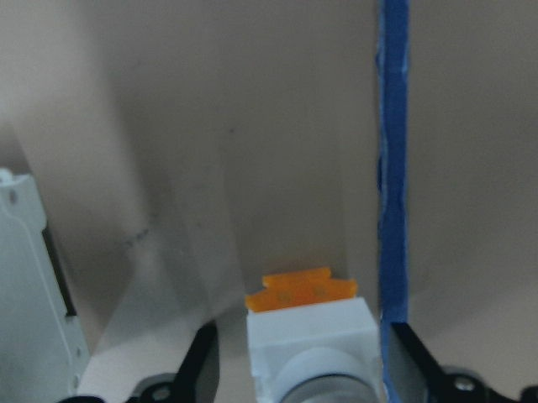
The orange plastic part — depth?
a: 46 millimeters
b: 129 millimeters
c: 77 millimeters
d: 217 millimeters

b: 129 millimeters

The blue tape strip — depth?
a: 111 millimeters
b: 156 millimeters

a: 111 millimeters

